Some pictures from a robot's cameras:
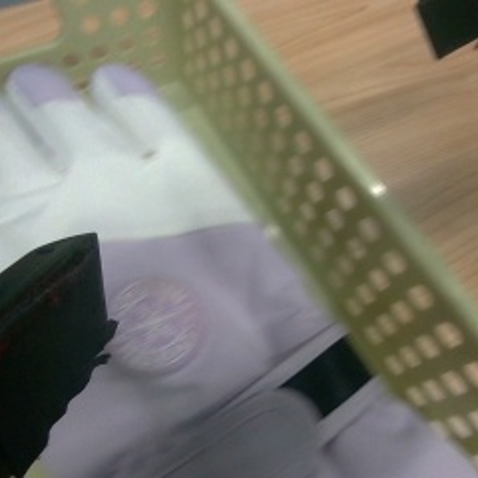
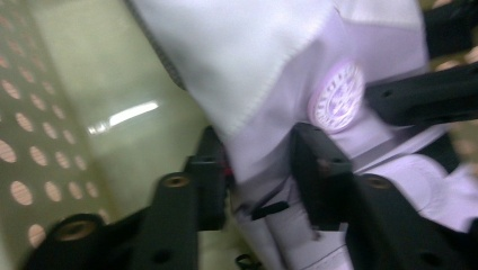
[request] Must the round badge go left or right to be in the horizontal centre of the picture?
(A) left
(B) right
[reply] A
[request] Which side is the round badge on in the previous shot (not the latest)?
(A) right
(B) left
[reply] B
